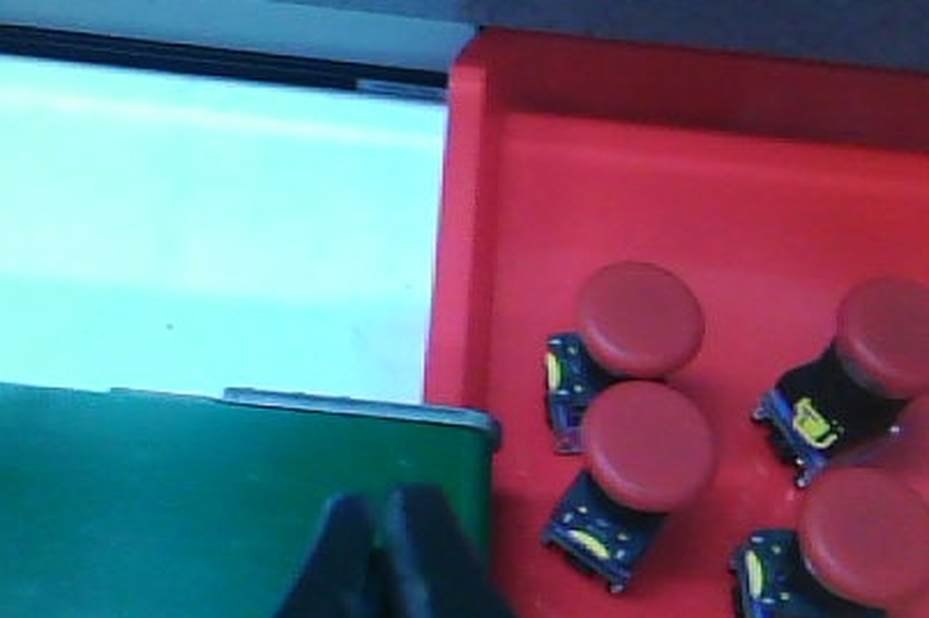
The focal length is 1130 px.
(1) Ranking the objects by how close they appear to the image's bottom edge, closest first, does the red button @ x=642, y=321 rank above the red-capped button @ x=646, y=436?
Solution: no
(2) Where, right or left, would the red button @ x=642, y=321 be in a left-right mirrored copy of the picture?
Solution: left
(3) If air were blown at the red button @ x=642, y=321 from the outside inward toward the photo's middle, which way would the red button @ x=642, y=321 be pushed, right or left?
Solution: left
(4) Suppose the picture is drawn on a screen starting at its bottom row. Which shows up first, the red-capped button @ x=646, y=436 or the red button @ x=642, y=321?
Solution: the red-capped button
